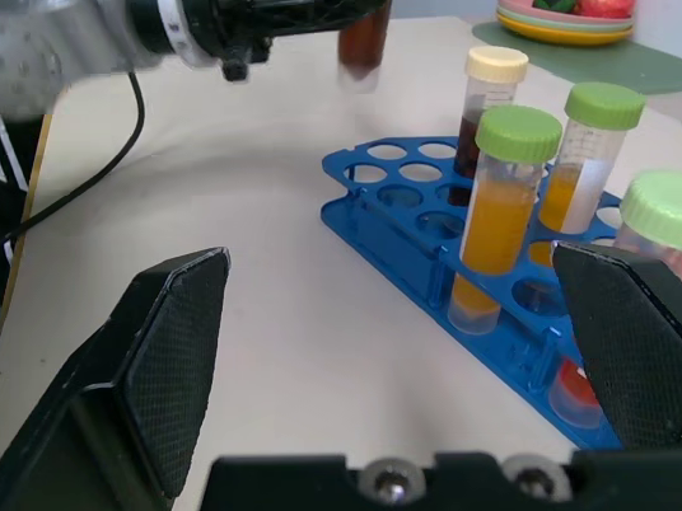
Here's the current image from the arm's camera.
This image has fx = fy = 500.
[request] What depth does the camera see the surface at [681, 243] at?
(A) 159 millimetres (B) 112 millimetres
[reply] (A)
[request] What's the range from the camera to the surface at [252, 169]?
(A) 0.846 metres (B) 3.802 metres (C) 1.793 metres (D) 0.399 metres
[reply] (D)
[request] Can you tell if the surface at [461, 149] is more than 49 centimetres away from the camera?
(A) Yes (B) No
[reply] (B)
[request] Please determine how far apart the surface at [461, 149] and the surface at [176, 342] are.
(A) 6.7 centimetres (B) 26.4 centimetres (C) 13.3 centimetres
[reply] (B)
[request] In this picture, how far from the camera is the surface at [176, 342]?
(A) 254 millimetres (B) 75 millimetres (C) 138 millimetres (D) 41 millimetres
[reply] (B)
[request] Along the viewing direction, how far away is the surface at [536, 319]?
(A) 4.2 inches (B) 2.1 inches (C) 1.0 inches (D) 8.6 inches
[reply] (D)
